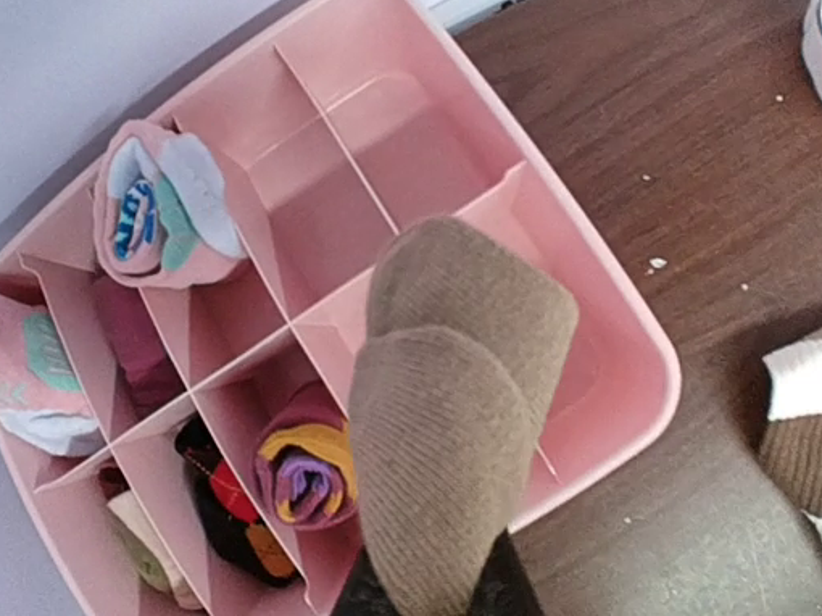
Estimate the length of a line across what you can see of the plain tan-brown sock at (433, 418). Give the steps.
Actual span ≈ 3.1 cm
Edge pixels: (351, 392), (534, 451)
Span in pixels = √((534 − 351)² + (451 − 392)²) = 192 px
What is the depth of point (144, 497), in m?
0.219
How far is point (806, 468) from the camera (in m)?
0.228
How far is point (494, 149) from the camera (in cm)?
24.6
